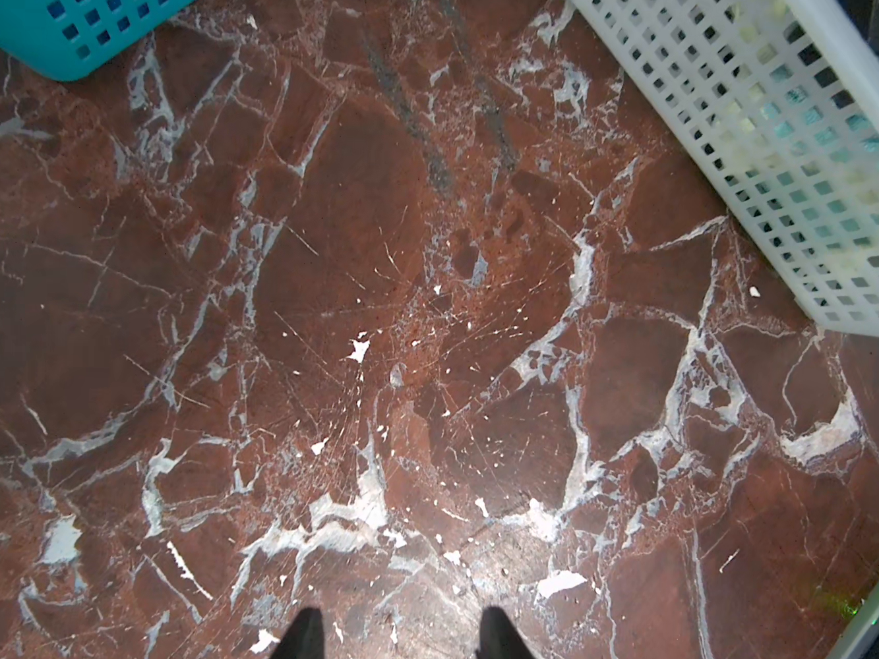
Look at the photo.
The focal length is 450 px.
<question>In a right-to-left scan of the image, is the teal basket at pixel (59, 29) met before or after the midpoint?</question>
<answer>after</answer>
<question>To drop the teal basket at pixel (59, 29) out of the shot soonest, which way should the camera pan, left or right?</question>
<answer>right</answer>
